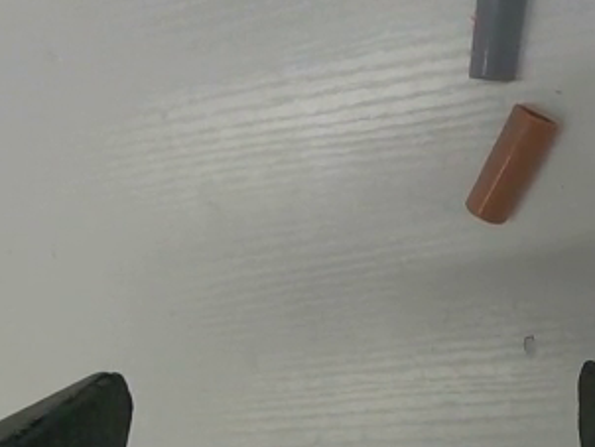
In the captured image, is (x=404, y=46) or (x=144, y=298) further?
(x=144, y=298)

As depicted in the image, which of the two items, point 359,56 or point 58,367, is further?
point 58,367

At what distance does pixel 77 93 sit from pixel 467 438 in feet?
0.54

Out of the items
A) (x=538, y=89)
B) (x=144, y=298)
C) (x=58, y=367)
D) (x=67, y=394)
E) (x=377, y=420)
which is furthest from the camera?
(x=58, y=367)

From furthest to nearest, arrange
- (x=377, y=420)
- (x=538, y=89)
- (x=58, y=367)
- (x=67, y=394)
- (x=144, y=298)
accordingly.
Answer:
(x=58, y=367)
(x=144, y=298)
(x=377, y=420)
(x=538, y=89)
(x=67, y=394)

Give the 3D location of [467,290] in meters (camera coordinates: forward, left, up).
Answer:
(0.217, -0.048, -0.019)

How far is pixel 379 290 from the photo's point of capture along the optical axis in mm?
229

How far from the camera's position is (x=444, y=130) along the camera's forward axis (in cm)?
21.2

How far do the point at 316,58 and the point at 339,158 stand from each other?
29 mm

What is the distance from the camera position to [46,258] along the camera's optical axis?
0.28 m

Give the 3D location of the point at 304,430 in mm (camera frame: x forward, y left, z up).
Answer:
(249, -2, -67)

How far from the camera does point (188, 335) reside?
262 mm

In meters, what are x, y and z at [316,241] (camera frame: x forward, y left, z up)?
(0.235, -0.006, -0.006)

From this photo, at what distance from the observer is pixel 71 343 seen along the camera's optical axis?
28.4 cm

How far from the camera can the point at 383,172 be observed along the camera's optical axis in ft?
0.73

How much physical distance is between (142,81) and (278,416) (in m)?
0.11

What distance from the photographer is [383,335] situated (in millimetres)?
231

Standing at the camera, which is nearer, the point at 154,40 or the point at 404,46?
the point at 404,46

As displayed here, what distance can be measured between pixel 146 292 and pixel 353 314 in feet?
0.24

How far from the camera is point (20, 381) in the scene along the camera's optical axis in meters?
0.30

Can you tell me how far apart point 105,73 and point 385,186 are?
0.10m

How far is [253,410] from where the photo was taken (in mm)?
256

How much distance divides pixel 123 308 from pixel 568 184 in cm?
15.4
